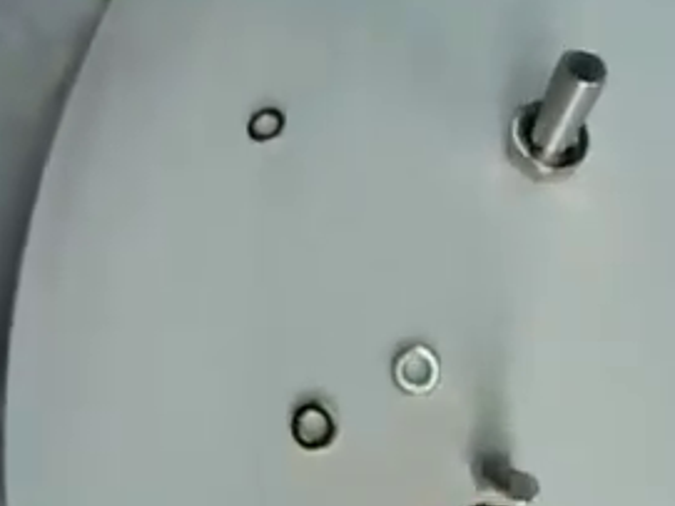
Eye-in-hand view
Question: Say the depth of the surface at [88, 53]. Report lengths in inches. Leave out the unit.
Answer: 11.5

Question: Give me the range from the camera to the surface at [310, 350]. Report lengths in inches. Leave out the unit.
Answer: 8.4

Question: What's the camera's distance to the surface at [519, 120]? Report lengths in inches. Leave out the unit.
Answer: 8.5

Question: Work out how far the surface at [287, 400] is from the camera's viewpoint. Report lengths in inches. Leave out the unit.
Answer: 8.2

Question: Tell me how far into the scene the surface at [521, 138] sits, measured from the camera. Report lengths in inches. Leave out the unit.
Answer: 8.5

Question: I'd like the distance from the camera to the surface at [250, 83]. Report lengths in inches. Leave out the unit.
Answer: 10.3

